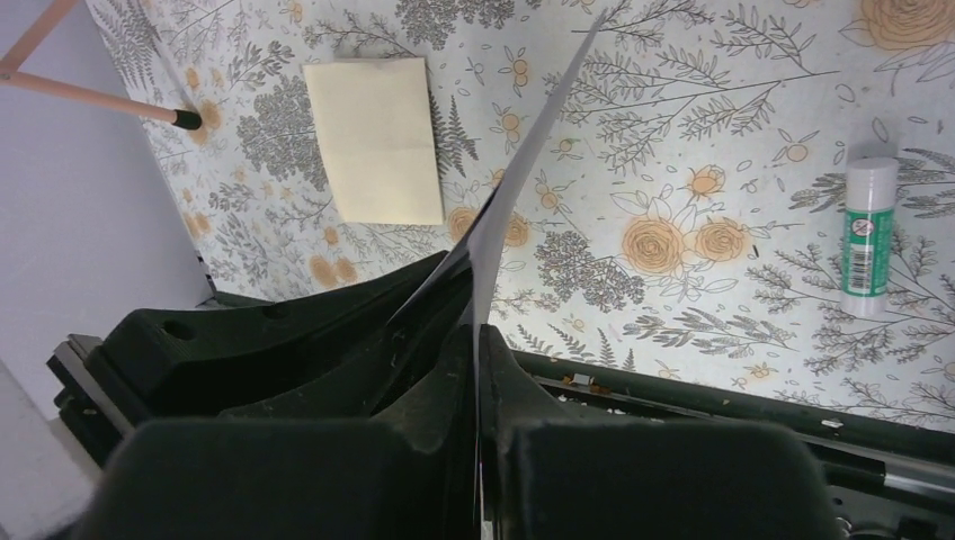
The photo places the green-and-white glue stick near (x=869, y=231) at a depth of 240 mm.
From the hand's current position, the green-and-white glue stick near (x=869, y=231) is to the right.
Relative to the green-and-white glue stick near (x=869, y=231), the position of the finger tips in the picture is lower.
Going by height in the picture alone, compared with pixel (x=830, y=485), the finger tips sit higher.
